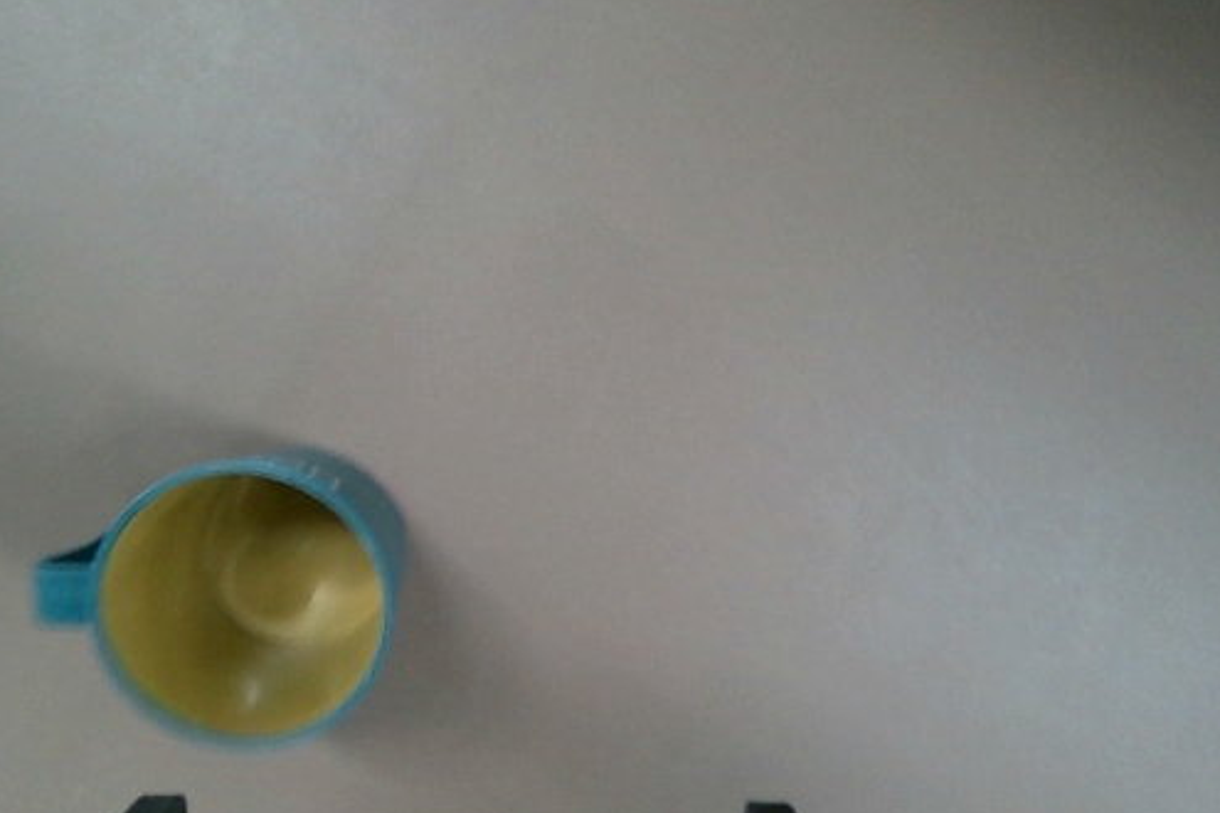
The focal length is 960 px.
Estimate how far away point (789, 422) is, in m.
0.36
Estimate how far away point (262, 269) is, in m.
0.34
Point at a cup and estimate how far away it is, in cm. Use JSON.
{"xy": [232, 594], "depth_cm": 35.2}
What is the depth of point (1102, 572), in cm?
37.3
